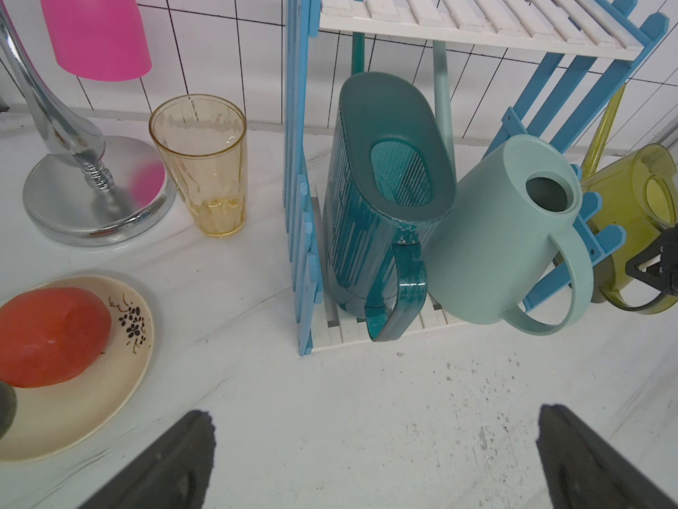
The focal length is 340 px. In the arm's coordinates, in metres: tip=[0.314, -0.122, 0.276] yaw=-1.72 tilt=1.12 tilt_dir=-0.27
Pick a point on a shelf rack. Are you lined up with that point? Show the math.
Shelf rack: pixel (536, 14)
Going straight down, the gripper lands at: (292, 471)
Gap right in the picture ~ 0.135 m
Gap up in the picture ~ 0.263 m
Picture right, in the arm's axes = (cos(yaw), sin(yaw)) = (cos(-1.72), sin(-1.72)) = (-0.149, -0.989)
Picture up, in the arm's axes = (-sin(yaw), cos(yaw)) = (0.989, -0.149)
Move = gap right * picture right + gap up * picture up = 0.135 * (-0.149, -0.989) + 0.263 * (0.989, -0.149) = (0.240, -0.173) m
Target = tip + move = (0.314, -0.122) + (0.240, -0.173) = (0.554, -0.295) m
Length of the move = sqrt(0.240**2 + (-0.173)**2) = 0.296 m
Lined up (within 0.02 m)? 0.296 >= 0.02, so no
